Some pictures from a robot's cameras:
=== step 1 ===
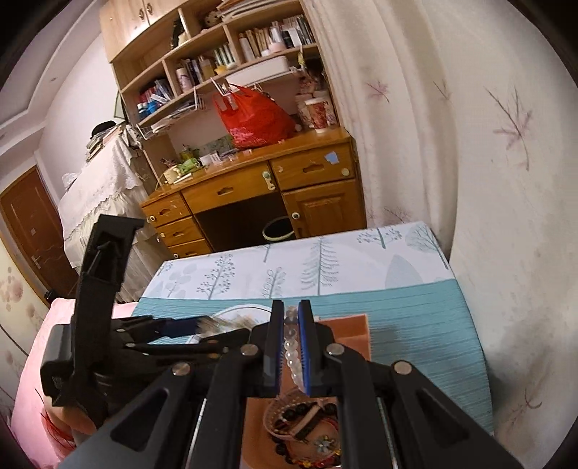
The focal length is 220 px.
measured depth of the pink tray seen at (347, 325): 23.7cm
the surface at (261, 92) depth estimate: 85.3cm
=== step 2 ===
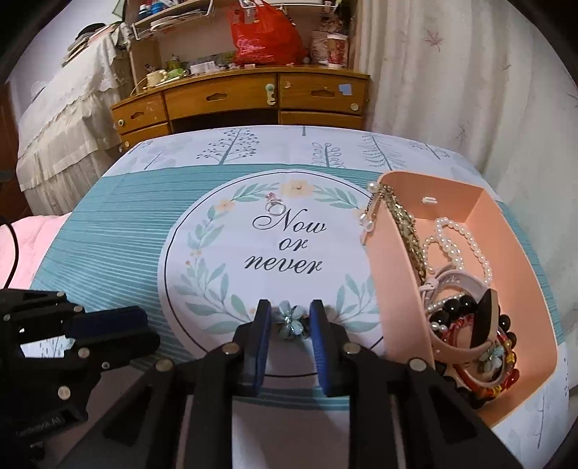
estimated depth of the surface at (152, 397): 4.8cm
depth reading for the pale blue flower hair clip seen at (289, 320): 12.2cm
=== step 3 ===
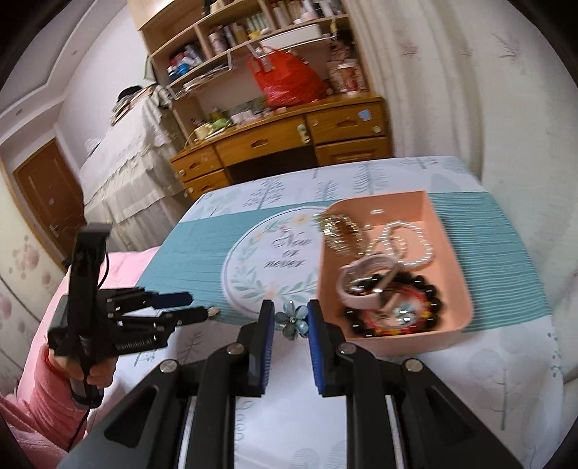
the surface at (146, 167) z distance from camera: 109.2cm
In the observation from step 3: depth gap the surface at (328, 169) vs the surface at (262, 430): 30.3cm
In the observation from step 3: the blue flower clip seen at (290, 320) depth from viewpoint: 11.9cm
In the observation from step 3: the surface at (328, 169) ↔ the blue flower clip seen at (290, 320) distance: 39.8cm
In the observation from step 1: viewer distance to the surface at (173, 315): 38.3cm
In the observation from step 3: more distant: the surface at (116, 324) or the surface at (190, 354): the surface at (190, 354)
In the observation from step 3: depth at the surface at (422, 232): 24.1cm
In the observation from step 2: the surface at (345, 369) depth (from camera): 7.1cm
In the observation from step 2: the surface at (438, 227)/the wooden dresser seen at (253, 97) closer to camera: the surface at (438, 227)
